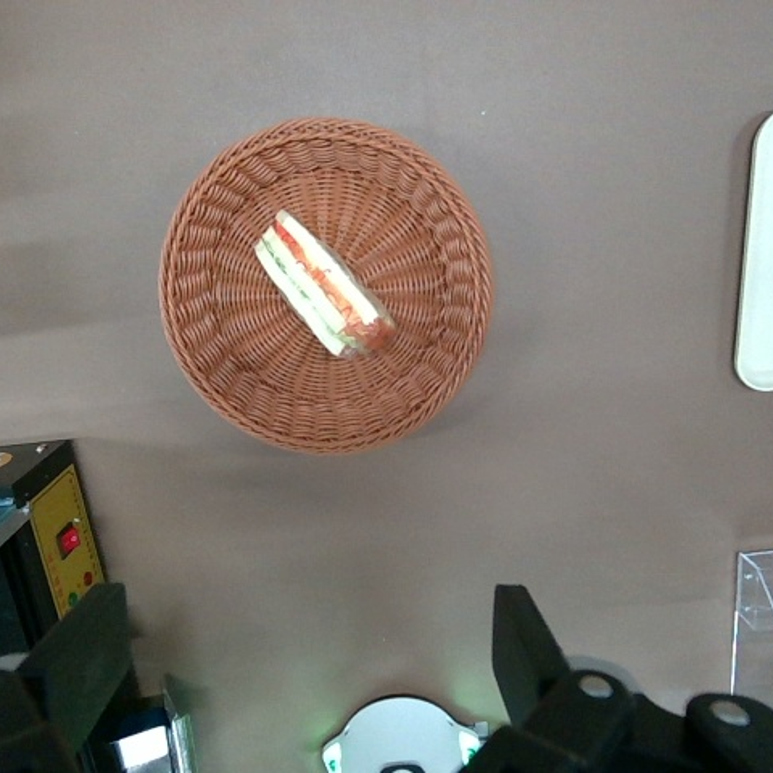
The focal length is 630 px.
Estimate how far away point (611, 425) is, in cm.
64.2
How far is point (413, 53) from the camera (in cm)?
54.4
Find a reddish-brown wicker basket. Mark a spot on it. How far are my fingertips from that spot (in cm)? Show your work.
Where the fingertips would meet: at (315, 595), depth ≈ 16.3 cm
Reddish-brown wicker basket: at (369, 194), depth ≈ 56.4 cm
Ahead = object depth − fingertip depth = 56.4 − 16.3 = 40.1 cm
Right of the fingertips ≈ 1.9 cm
Down from the fingertips ≈ -23.4 cm
Straight-line distance = √(ahead² + right² + down²) = √(40.1² + 1.9² + (-23.4)²) = 46.5 cm
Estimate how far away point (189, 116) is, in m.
0.558
